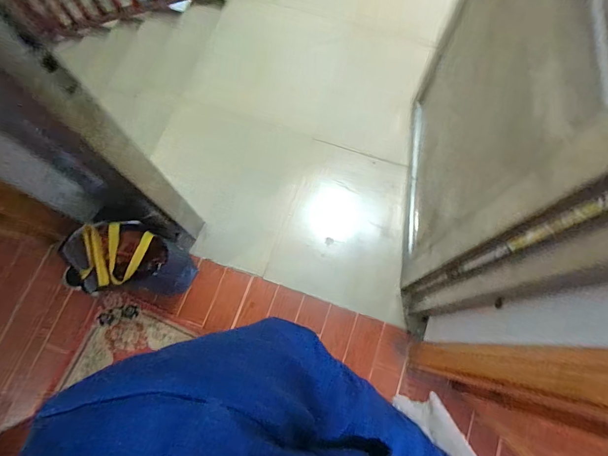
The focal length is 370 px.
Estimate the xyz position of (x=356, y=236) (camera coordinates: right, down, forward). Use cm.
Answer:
(19.6, 3.0, 138.2)

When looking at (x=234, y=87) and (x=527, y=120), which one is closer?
(x=527, y=120)

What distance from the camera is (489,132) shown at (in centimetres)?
78.6

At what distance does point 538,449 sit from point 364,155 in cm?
113.8

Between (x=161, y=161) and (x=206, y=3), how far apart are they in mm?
913

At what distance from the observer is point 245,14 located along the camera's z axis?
166.5cm

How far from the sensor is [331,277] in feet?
4.504

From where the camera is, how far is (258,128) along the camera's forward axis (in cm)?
156.3

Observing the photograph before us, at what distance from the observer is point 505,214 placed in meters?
0.646

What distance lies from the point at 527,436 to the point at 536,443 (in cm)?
2.7

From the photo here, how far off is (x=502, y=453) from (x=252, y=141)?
1414mm

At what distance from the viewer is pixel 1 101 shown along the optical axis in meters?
0.814

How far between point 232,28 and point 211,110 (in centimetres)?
40.6

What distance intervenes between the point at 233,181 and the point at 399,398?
97.2 cm

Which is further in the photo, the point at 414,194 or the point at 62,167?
the point at 414,194

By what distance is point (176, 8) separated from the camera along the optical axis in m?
2.062

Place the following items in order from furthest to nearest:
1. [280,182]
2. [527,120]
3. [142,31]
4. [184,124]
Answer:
[142,31] → [184,124] → [280,182] → [527,120]

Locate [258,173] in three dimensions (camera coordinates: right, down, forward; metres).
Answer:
(-0.178, -0.215, 1.475)

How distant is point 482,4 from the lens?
2.949ft

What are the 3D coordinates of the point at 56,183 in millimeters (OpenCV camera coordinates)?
(-739, -133, 1115)

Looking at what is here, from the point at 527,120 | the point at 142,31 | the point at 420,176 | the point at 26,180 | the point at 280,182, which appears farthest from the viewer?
the point at 142,31

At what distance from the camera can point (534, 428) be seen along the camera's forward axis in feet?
3.785

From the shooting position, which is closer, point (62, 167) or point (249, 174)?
point (62, 167)
